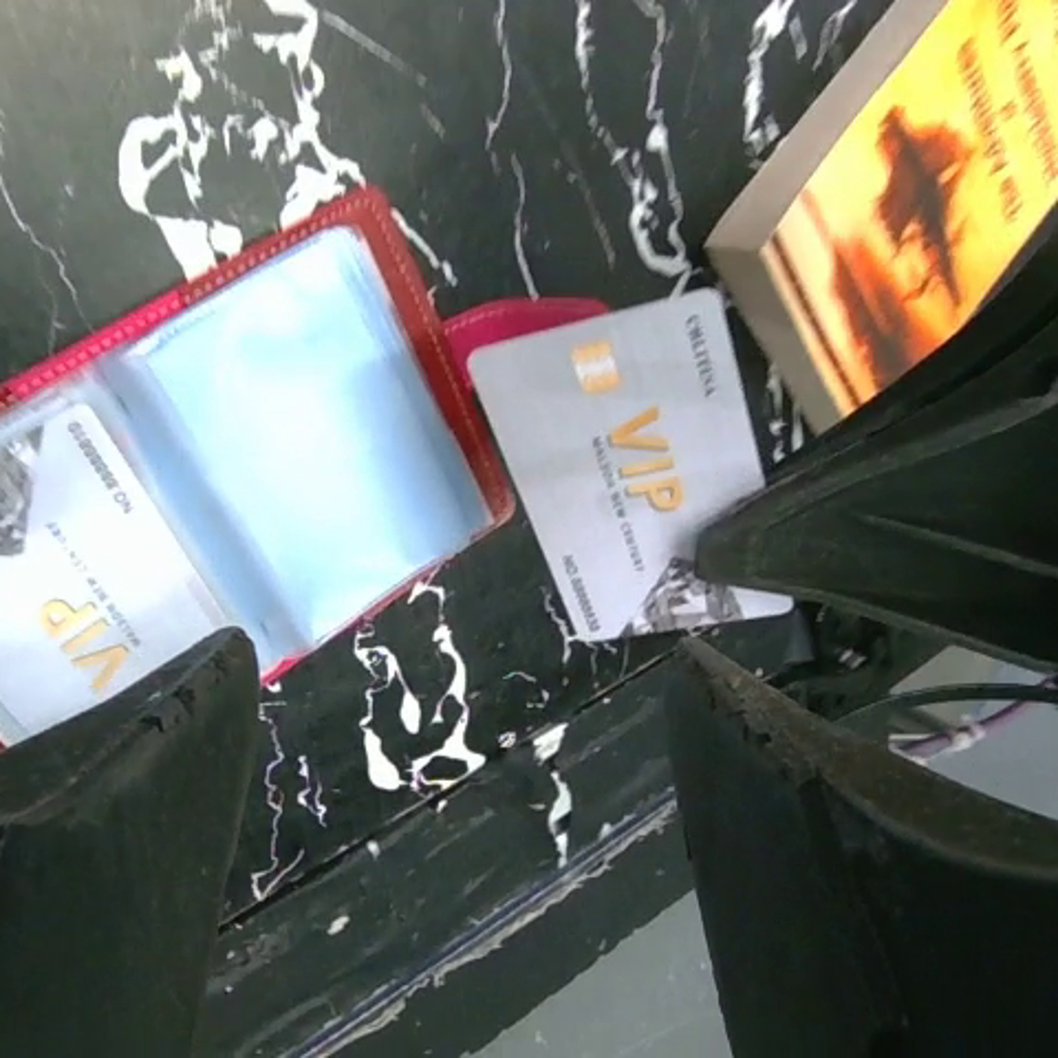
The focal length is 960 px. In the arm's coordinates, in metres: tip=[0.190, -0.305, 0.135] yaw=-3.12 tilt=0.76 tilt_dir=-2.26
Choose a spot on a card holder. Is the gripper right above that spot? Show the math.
Card holder: at (232, 468)
Where the gripper would land: (230, 491)
Error right in the picture ≈ 0.001 m
Error up in the picture ≈ 0.006 m
Picture right, in the arm's axes = (cos(yaw), sin(yaw)) = (cos(-3.12), sin(-3.12)) = (-1.000, -0.022)
Picture up, in the arm's axes = (-sin(yaw), cos(yaw)) = (0.022, -1.000)
Move = error right · picture right + error up · picture up = 0.001 · (-1.000, -0.022) + 0.006 · (0.022, -1.000) = (-0.001, -0.006) m
Goal = tip + move = (0.190, -0.305) + (-0.001, -0.006) = (0.189, -0.311) m
Distance to move = √((-0.001)² + (-0.006)²) = 0.006 m
Lined up (within 0.02 m)? 0.006 < 0.02, so yes
